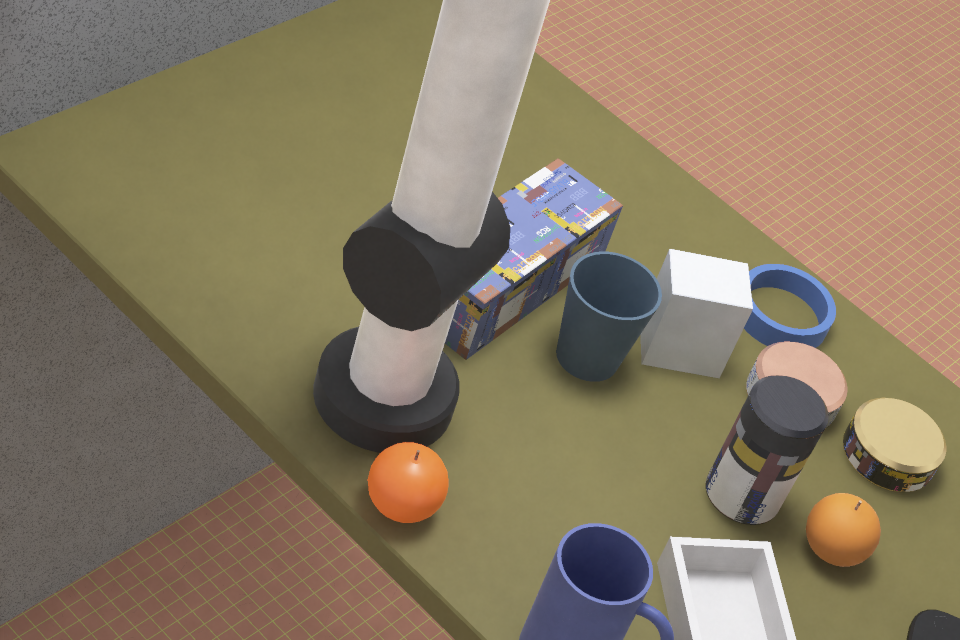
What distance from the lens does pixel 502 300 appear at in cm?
154.5

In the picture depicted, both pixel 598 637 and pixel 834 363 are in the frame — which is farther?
pixel 834 363

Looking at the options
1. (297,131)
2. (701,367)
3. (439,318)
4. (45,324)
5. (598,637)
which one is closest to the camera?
(598,637)

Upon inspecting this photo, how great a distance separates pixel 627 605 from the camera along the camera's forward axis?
4.204ft

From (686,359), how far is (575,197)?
0.583 ft

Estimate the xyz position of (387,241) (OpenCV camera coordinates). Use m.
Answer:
(-0.068, -0.058, 1.332)

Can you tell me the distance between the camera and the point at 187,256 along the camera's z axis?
5.167 ft

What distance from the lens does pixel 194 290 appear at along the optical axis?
154.9cm

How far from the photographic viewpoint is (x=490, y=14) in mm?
1189

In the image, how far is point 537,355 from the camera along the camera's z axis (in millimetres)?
1590

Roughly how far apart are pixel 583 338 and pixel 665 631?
0.323 meters

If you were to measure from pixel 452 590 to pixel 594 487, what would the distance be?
172 millimetres

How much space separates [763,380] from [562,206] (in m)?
0.273

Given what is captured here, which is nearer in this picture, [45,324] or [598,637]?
[598,637]

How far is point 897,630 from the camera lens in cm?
146.8

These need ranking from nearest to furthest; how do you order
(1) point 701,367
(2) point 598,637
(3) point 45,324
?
(2) point 598,637
(1) point 701,367
(3) point 45,324

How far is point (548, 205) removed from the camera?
5.312ft

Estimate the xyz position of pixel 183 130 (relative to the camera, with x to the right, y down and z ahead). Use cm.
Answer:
(-27.6, -17.7, 168.6)

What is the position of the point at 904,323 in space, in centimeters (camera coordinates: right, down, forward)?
(70.4, 0.6, 300.0)

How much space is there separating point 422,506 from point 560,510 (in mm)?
136

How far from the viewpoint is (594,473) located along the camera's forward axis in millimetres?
1510

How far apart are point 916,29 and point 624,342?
2.299m

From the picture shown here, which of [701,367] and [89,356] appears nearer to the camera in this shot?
[701,367]
